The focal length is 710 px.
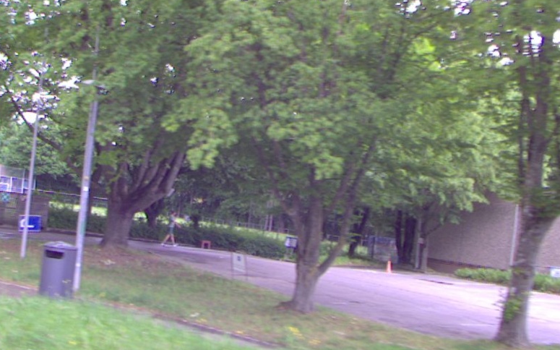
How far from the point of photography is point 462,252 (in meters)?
36.9

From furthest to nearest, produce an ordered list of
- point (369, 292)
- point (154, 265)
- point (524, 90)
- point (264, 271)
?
point (264, 271) > point (369, 292) > point (154, 265) > point (524, 90)

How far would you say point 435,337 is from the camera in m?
13.7

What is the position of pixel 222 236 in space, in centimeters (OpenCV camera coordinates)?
(-333, 341, 4061)

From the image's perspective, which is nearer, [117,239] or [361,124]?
[361,124]

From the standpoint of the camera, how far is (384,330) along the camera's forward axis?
1395 centimetres

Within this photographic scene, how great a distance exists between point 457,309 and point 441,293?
12.8 ft

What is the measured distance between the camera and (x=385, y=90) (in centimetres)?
1450

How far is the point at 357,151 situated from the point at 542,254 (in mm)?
3970

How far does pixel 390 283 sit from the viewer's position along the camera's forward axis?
2657 centimetres

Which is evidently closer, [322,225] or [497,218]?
[322,225]

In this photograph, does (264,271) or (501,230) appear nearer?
(264,271)

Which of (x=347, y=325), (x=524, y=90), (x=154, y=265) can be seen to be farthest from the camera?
(x=154, y=265)

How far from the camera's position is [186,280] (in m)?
18.0

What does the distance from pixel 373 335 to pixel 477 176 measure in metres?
22.8

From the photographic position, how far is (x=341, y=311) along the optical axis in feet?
53.1

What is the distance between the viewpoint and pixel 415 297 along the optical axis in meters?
22.5

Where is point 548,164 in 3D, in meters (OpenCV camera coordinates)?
(4.85, -0.16, 13.52)

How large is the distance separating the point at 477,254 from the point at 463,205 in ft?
17.0

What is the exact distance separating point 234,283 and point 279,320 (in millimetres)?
5022

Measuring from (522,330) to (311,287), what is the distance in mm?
3997

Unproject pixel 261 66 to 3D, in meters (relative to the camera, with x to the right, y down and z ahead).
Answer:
(-0.36, -1.83, 12.81)

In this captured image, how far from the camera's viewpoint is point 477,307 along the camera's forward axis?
21.9 m
